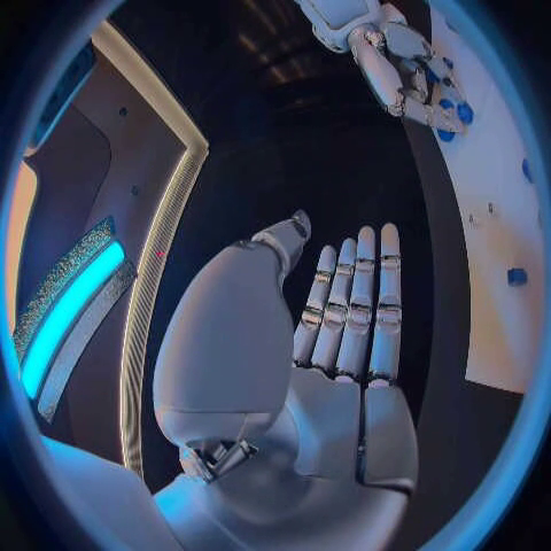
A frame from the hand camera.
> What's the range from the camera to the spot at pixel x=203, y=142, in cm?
154.3 centimeters
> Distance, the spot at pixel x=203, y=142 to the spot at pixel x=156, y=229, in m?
1.019 meters
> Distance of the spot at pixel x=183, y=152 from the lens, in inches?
58.2 inches
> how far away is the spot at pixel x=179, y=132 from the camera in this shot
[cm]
133.3 centimeters
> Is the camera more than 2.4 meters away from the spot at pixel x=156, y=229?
no
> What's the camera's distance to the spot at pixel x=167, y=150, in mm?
1307 millimeters
